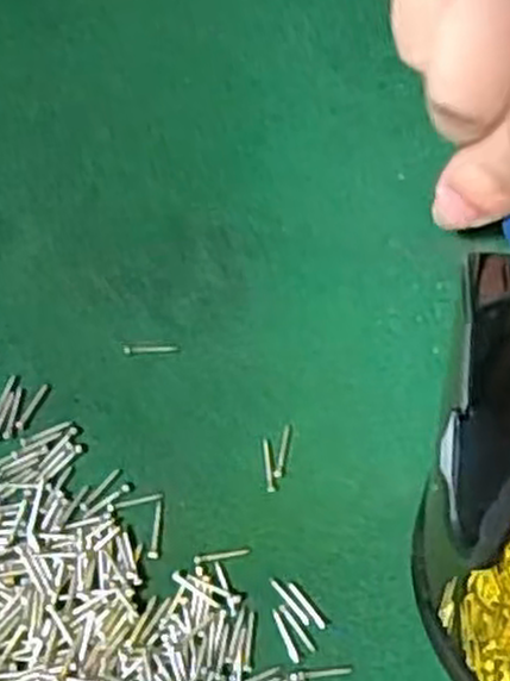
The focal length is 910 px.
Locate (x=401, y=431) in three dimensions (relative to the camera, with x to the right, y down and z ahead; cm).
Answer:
(3.3, 2.1, 21.2)

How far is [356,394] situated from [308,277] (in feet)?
0.100

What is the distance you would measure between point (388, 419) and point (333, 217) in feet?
0.169

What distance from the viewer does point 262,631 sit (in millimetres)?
193

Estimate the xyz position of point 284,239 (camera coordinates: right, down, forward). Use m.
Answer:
(0.007, -0.024, 0.225)

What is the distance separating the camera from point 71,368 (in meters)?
0.208

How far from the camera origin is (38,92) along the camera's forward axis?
0.229 meters

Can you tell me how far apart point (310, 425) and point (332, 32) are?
10.4 centimetres

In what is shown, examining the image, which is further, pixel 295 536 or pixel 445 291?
pixel 445 291

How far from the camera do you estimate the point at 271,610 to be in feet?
0.639

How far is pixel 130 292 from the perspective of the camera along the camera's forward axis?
21.6 centimetres

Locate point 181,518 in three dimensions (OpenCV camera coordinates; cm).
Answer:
(-1.6, 3.9, 19.9)

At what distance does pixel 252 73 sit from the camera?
0.779ft

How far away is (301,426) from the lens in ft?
0.688

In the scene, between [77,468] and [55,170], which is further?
[55,170]

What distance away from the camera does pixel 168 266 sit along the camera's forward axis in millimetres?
219

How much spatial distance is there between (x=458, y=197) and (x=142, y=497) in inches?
3.66

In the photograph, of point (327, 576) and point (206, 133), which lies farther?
point (206, 133)

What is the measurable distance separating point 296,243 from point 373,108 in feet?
0.137

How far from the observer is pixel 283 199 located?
0.750 ft
